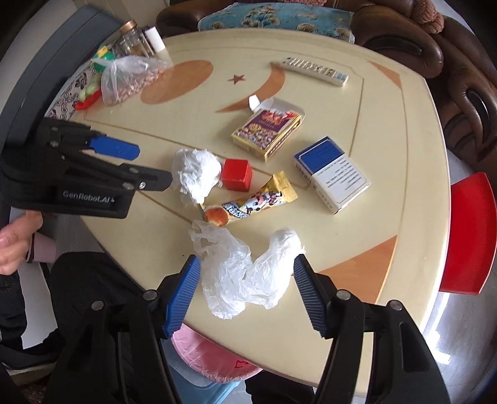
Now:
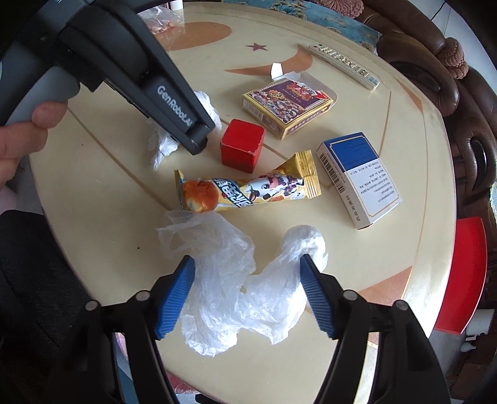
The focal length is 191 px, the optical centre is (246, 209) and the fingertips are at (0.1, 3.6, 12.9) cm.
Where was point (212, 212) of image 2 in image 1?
[223, 227]
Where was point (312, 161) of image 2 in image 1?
[285, 177]
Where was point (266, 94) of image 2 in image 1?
[247, 129]
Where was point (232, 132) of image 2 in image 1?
[226, 169]
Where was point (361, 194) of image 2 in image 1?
[328, 188]
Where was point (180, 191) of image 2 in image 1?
[203, 216]
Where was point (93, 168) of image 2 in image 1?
[139, 210]
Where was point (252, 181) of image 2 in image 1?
[246, 202]
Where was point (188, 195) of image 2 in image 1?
[209, 218]
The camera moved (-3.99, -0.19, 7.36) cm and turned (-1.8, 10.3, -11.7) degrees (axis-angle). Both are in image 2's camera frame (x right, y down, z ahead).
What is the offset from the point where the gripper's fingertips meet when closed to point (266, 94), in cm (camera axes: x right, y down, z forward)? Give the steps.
In image 1: (247, 129)
Lens distortion: significant, but it mostly cancels in the depth
Without the rotation = (247, 129) rotated by (1.8, -10.3, 11.7) degrees = (230, 120)
Parallax in x = 230 - 266 = -36 px
Pixels from centre = 230 - 246 = -16 px
Depth = (focal length * move right - pixels from centre * move ahead) / parallax = (191 * (-3.99) - (-16) * 7.36) / (-36) = (-762.09 - (-117.76)) / (-36) = -644.33 / (-36) = 17.9 cm
Right of the camera ~ 2.2 cm
Down from the camera ~ -12.5 cm
Offset = (right, down, depth) - fingertips = (2.2, -12.5, 17.9) - (0.1, 3.6, 12.9) = (2.1, -16.1, 5.0) cm
Between the fingers? no
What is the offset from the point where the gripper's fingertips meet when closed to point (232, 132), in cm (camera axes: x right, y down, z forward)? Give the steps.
In image 1: (226, 169)
Lens distortion: small
Without the rotation = (226, 169) rotated by (1.8, -10.3, 11.7) degrees = (200, 154)
Parallax in x = 200 - 232 = -32 px
Pixels from centre = 200 - 246 = -46 px
Depth = (focal length * move right - pixels from centre * move ahead) / parallax = (191 * (-3.99) - (-46) * 7.36) / (-32) = (-762.09 - (-338.56)) / (-32) = -423.53 / (-32) = 13.2 cm
Right of the camera ~ -1.0 cm
Down from the camera ~ -5.7 cm
Offset = (right, down, depth) - fingertips = (-1.0, -5.7, 13.2) - (0.1, 3.6, 12.9) = (-1.1, -9.3, 0.3) cm
Between the fingers? no
